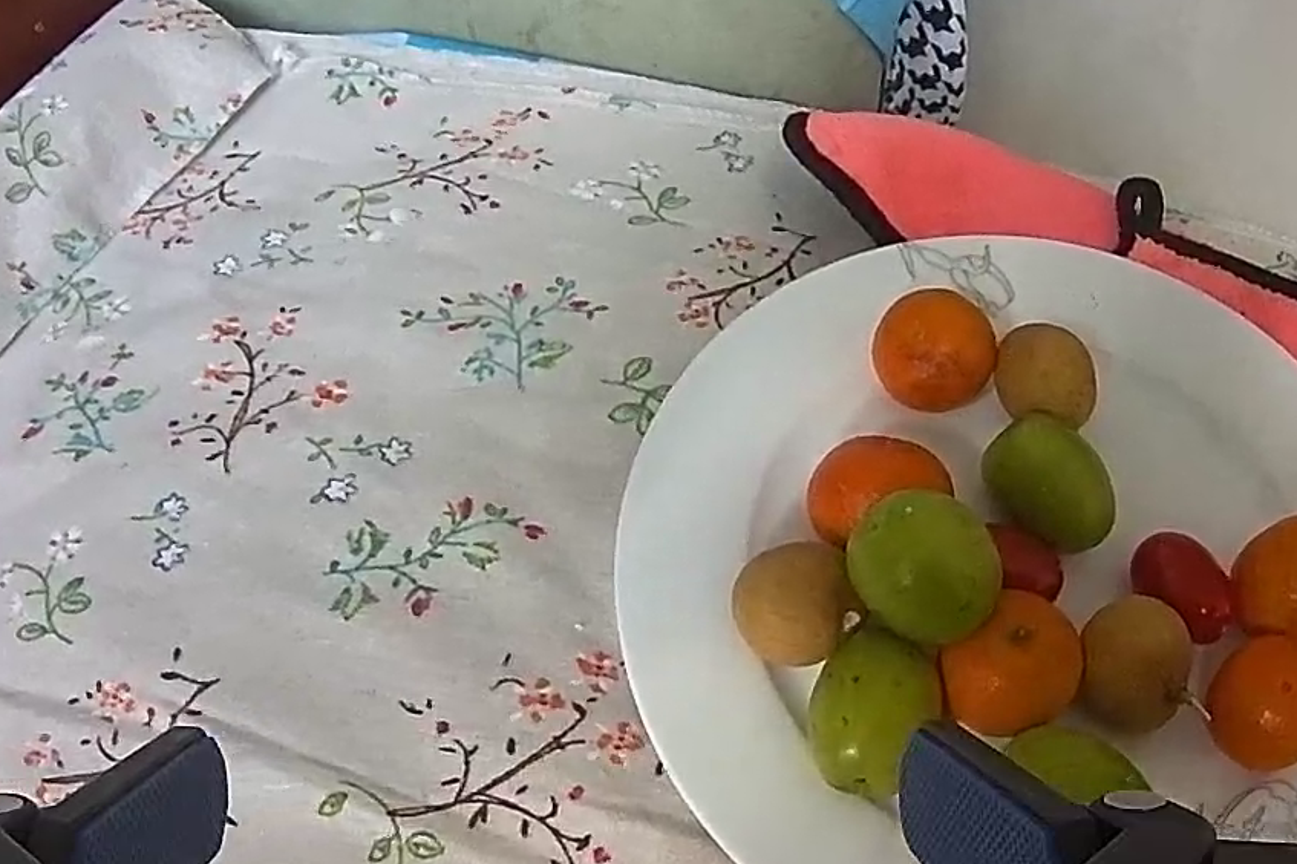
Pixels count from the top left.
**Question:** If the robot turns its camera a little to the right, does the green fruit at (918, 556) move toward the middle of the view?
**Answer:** yes

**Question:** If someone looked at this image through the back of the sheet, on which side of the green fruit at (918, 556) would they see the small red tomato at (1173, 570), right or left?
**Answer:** left

